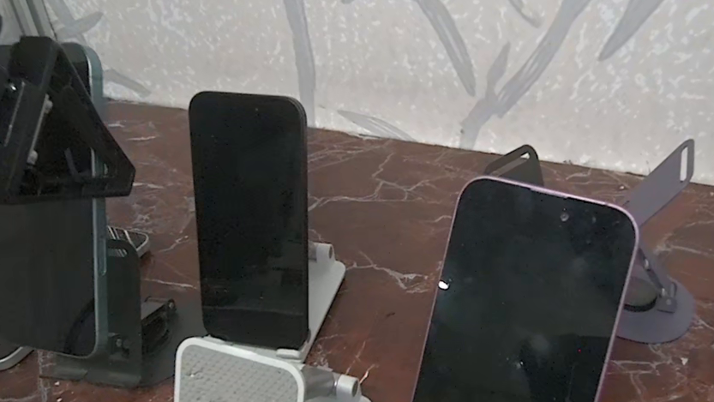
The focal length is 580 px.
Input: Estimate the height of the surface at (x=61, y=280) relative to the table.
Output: 8.3 cm
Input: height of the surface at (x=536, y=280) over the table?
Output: 13.7 cm
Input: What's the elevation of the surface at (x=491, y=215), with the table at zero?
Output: 15.2 cm
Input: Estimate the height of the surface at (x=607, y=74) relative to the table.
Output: 7.3 cm
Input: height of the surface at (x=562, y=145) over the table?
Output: 0.0 cm
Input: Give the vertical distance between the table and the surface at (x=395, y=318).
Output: 0.0 cm
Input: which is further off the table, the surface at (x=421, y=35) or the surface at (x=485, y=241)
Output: the surface at (x=485, y=241)
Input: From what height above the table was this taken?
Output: 27.2 cm
